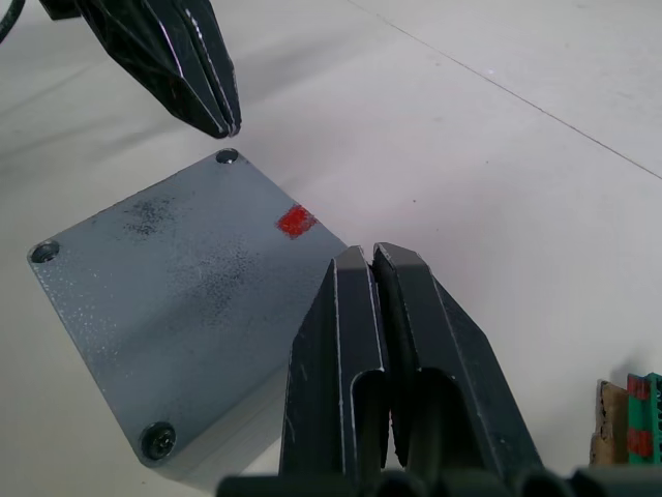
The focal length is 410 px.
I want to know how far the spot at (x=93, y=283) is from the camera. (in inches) The camera is 4.3 inches from the spot at (x=93, y=283).
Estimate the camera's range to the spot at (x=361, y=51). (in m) 0.299 metres or so.
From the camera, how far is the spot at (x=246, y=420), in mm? About 102 millimetres.
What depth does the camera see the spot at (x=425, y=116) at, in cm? Roughly 25.5 centimetres from the viewpoint.
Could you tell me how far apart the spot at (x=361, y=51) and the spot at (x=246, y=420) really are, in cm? roughly 27.5 centimetres
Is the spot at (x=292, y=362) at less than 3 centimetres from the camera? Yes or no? no
